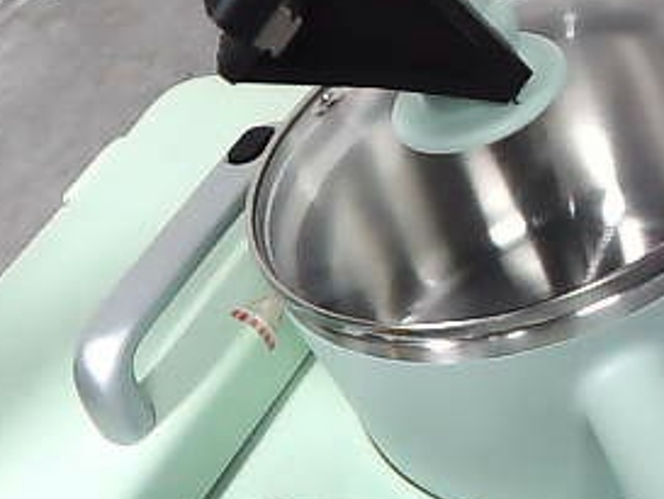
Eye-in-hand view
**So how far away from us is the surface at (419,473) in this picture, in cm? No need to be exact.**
35 cm

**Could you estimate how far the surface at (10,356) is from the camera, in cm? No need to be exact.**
45 cm

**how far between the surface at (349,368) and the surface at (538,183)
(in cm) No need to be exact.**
8 cm

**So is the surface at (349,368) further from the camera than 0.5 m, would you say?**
no

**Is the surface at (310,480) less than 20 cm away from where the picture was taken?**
no

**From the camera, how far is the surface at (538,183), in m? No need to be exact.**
0.33 m

